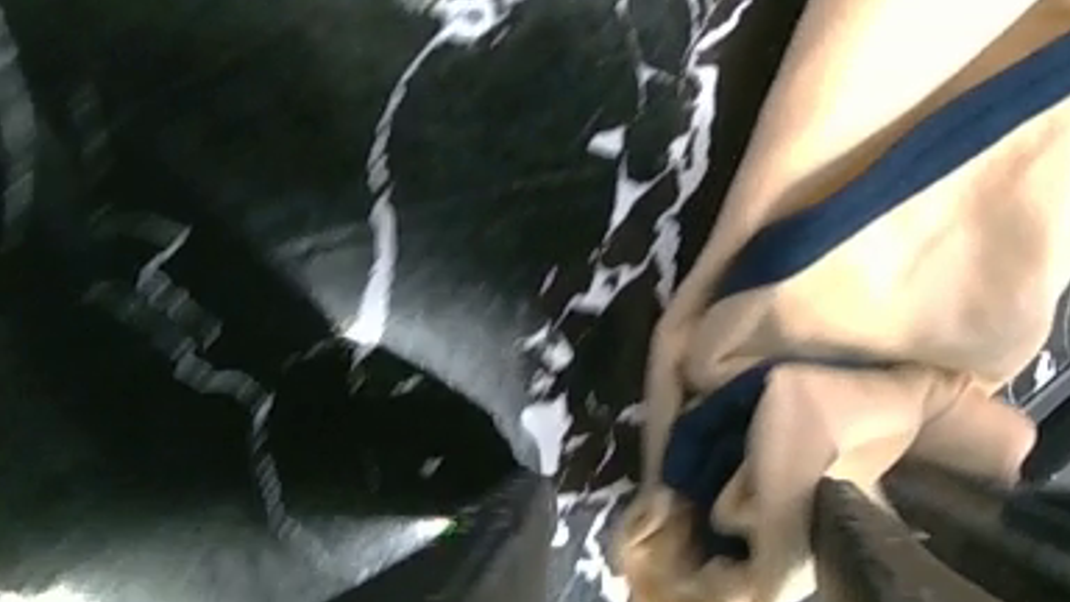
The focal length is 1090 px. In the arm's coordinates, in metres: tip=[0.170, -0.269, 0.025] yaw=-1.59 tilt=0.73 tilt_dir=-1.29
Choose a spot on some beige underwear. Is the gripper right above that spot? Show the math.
Beige underwear: pixel (971, 32)
Where the gripper would land: (667, 475)
Offset right in the picture ~ 0.047 m
Offset up in the picture ~ 0.053 m
Picture right, in the arm's axes = (cos(yaw), sin(yaw)) = (cos(-1.59), sin(-1.59)) = (-0.019, -1.000)
Picture up, in the arm's axes = (-sin(yaw), cos(yaw)) = (1.000, -0.019)
Move = offset right * picture right + offset up * picture up = 0.047 * (-0.019, -1.000) + 0.053 * (1.000, -0.019) = (0.052, -0.048) m
Target = tip + move = (0.170, -0.269) + (0.052, -0.048) = (0.222, -0.317) m
Distance to move = sqrt(0.052**2 + (-0.048)**2) = 0.071 m
Lined up (within 0.02 m)? 0.071 >= 0.02, so no
